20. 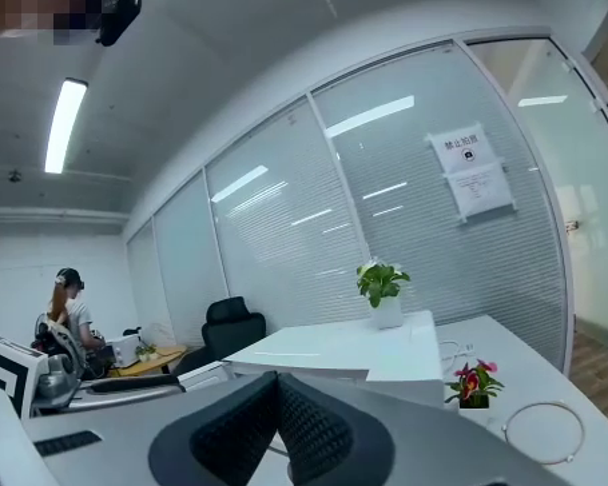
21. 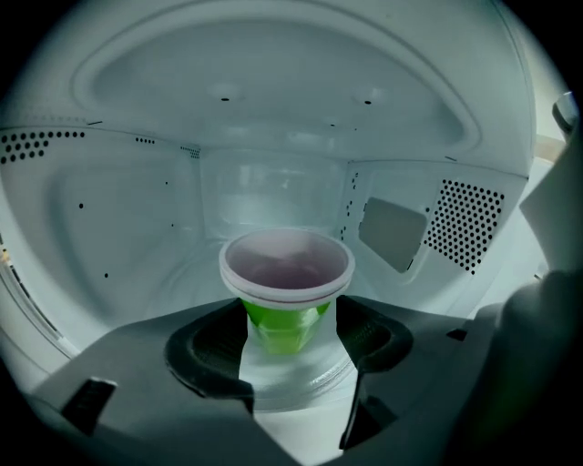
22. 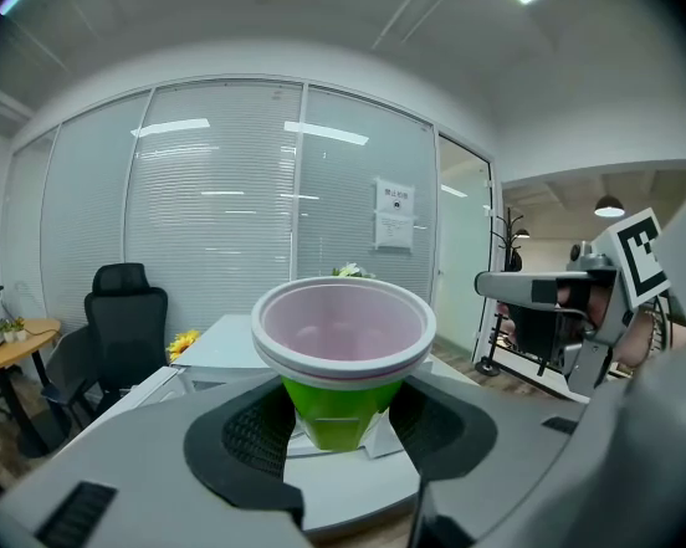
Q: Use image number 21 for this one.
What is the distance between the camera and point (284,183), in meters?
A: Looks like 0.31 m.
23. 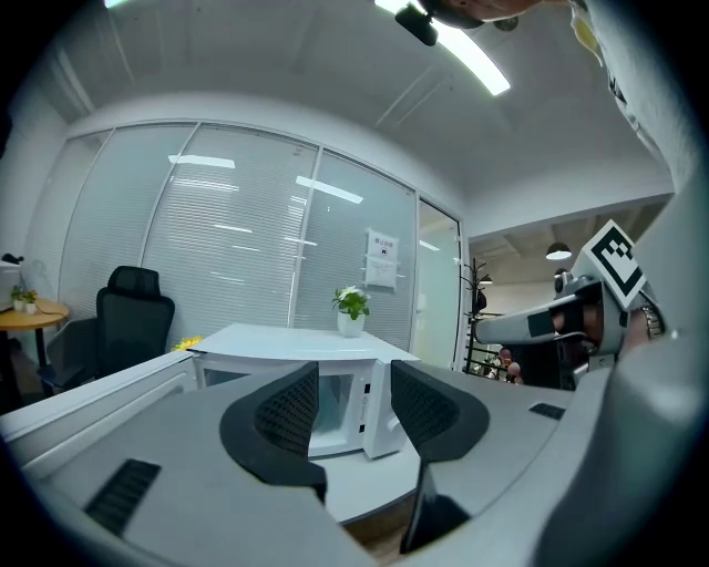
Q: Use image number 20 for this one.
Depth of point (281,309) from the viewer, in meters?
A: Point (281,309) sits about 1.35 m away.
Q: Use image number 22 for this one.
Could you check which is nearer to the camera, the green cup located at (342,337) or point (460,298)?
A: Looks like the green cup located at (342,337).
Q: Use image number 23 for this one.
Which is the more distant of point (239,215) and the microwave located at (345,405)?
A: Point (239,215) is the farther one.
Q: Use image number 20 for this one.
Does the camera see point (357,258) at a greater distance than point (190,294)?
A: No
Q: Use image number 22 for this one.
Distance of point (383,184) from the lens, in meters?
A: It's roughly 1.26 m from the lens.
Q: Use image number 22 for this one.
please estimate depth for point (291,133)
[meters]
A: Approximately 1.03 m.
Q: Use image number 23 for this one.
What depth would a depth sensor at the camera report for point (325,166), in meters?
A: It's 1.28 m away.
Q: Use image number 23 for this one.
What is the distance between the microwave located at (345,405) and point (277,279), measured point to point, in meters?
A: Approximately 0.95 m.
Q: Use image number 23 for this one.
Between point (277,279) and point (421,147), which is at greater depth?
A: The more distant is point (421,147).
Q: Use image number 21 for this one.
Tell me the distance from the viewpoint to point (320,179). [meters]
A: Roughly 0.32 m.
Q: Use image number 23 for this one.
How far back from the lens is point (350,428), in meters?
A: Around 0.31 m.
